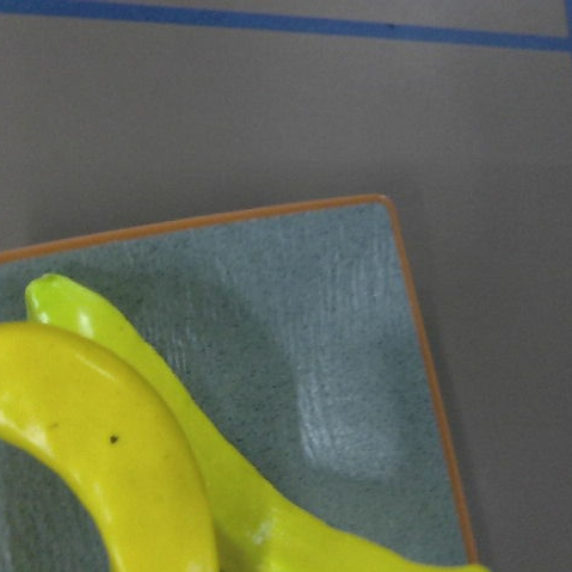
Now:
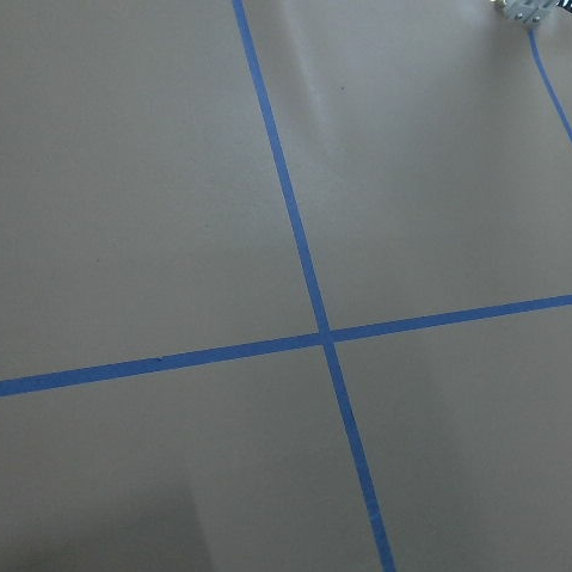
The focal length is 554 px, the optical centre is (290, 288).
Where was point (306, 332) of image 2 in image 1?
[555, 34]
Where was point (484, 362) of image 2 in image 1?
out of view
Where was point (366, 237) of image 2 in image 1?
out of view
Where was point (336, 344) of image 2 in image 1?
out of view
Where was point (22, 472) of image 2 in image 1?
[248, 110]
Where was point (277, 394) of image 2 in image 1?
[516, 95]
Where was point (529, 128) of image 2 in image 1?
out of view
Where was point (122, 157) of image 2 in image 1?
out of view
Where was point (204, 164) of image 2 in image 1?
out of view
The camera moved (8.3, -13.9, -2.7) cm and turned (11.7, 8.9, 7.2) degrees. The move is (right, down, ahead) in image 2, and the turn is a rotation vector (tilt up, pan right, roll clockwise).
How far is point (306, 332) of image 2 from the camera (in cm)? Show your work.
In image 1: (555, 34)
Lens distortion: small
Corrected for the turn = (555, 34) rotated by (-11.7, -8.9, -7.2) degrees = (419, 148)
Parallax in y = 148 - 332 = -184 px
Pixels from centre = 148 - 288 = -140 px
Depth = (focal length × move down - pixels from centre × move ahead) / parallax = (554 × (-13.9) - (-140) × (-2.7)) / (-184) = (-7700.6 - 378) / (-184) = -8078.6 / (-184) = 43.9 cm
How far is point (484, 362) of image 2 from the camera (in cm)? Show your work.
In image 1: out of view, so can't triangulate
Depth by eye ≈ 49.7 cm
